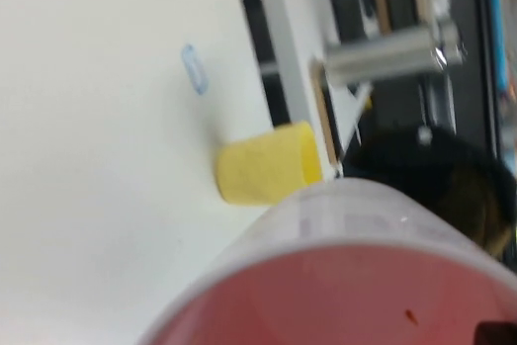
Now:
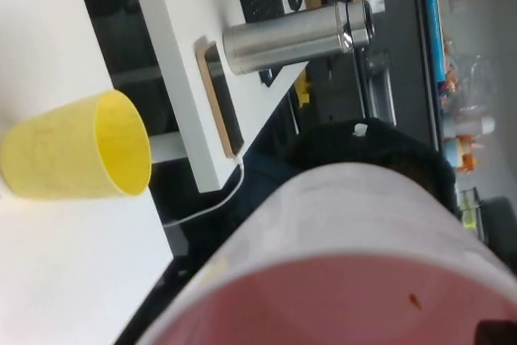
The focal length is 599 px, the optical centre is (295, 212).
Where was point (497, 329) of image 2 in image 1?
on the gripper
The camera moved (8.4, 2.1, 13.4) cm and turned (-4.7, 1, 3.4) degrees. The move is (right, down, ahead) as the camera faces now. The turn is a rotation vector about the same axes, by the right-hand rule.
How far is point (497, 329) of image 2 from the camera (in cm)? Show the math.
Same point in image 1: it moves with the camera, so can't triangulate
Estimated depth ≈ 11.1 cm
